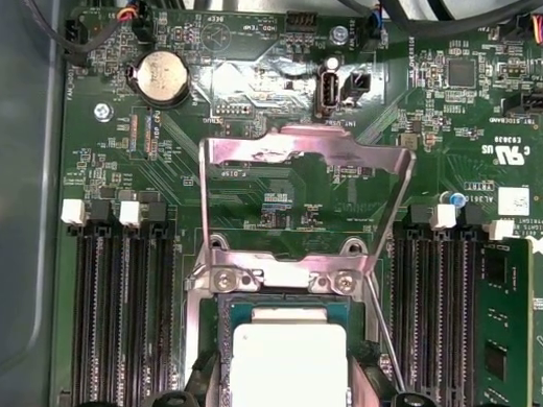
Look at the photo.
The metal-framed socket @ column 212, row 278 is how far from the round coin battery @ column 161, row 78?
[A] 31.4 cm
[B] 15.8 cm
[C] 4.0 cm
[D] 8.0 cm
[D] 8.0 cm
From the camera, how far is the green circuit board?
[A] 11.6 cm
[B] 16.8 cm
[B] 16.8 cm
What's the depth of the round coin battery in this frame?
[A] 34.2 cm
[B] 16.2 cm
[C] 72.5 cm
[B] 16.2 cm
What would you say the width of the round coin battery is?
2.3 cm
